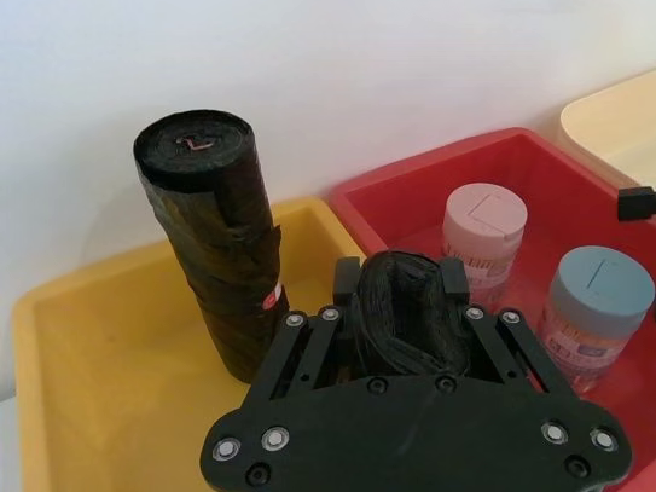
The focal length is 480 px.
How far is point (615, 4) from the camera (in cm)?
39.3
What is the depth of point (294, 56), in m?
0.255
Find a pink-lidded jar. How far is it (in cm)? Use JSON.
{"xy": [483, 227], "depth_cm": 28.9}
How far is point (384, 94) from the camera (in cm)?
30.8
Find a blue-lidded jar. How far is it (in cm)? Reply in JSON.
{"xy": [599, 307], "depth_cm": 24.4}
